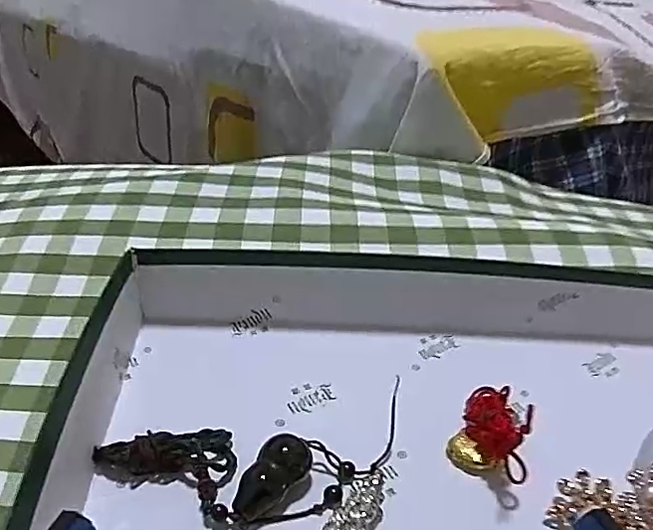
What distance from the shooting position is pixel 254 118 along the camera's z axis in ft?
1.811

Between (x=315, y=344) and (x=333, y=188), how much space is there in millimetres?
140

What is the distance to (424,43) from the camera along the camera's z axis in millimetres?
412

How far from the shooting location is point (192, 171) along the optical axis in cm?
36.1

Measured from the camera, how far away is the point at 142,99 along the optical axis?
0.712 meters

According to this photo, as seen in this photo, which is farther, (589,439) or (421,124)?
(421,124)

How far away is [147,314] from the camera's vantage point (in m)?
0.246

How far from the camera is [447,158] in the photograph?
0.427 meters

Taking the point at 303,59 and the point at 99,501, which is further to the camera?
the point at 303,59

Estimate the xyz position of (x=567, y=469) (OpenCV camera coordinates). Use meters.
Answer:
(0.084, 0.069, 0.193)

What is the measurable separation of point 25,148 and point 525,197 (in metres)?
1.577

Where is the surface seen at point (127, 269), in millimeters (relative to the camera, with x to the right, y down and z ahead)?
(-77, 1, 230)

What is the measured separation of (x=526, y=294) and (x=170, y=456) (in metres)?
0.151

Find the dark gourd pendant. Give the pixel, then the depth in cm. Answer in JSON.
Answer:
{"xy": [268, 487], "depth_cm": 17.3}

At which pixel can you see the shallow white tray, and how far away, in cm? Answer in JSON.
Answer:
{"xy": [178, 298], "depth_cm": 24.3}

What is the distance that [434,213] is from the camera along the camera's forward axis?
33.2cm

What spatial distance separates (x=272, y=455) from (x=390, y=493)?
4.0cm

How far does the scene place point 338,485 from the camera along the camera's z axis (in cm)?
18.5

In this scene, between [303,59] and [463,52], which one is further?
[303,59]
